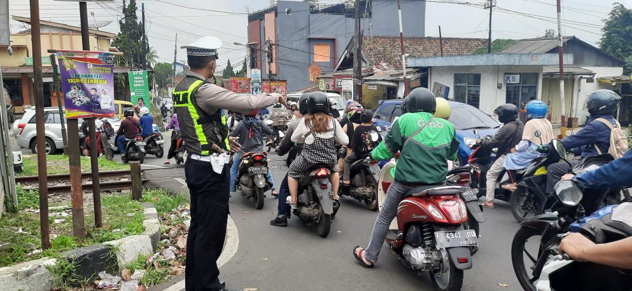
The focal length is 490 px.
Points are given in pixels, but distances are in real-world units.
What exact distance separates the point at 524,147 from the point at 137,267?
538 centimetres

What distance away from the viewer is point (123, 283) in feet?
14.7

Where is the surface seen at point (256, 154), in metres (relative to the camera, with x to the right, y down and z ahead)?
(-0.93, 0.14, 7.65)

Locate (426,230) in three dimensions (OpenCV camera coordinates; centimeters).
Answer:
(97, 75, 430)

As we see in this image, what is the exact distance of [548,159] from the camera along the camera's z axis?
6.08m

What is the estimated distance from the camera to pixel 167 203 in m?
7.43

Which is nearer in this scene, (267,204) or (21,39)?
(267,204)

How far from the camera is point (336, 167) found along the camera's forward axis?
6.39 m

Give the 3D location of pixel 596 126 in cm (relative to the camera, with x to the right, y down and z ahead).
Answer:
(327, -22, 569)

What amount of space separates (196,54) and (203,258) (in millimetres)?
1646

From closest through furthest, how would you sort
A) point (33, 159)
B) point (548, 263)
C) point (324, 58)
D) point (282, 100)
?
point (548, 263)
point (282, 100)
point (33, 159)
point (324, 58)

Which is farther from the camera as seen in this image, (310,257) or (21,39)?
(21,39)

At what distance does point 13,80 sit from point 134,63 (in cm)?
1273

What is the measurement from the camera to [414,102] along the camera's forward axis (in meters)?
4.67

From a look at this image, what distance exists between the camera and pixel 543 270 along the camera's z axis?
262 cm

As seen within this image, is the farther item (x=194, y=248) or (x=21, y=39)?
(x=21, y=39)

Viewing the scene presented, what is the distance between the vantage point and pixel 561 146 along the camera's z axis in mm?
4743

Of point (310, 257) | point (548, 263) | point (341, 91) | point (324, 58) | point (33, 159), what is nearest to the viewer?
point (548, 263)

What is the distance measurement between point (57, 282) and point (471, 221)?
3.94 m

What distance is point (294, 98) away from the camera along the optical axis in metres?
26.2

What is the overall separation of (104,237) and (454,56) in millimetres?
20401

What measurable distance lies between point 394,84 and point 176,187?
1862cm

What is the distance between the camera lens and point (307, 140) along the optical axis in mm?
6031
